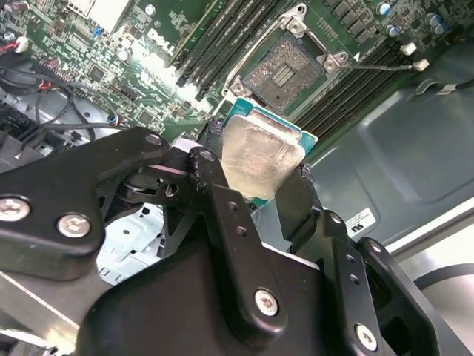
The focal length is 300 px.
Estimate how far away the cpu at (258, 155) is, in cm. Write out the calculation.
Physical size ≈ 4.1 cm
Opposite edges: (221, 135), (290, 173)
Size in pixels = √((290 − 221)² + (173 − 135)²) = 79 px
Depth = focal length × physical size ÷ size in pixels = 300 × 4.1 ÷ 79 = 15.6 cm
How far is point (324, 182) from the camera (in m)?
0.29
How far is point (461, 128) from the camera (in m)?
0.21
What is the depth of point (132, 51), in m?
0.26
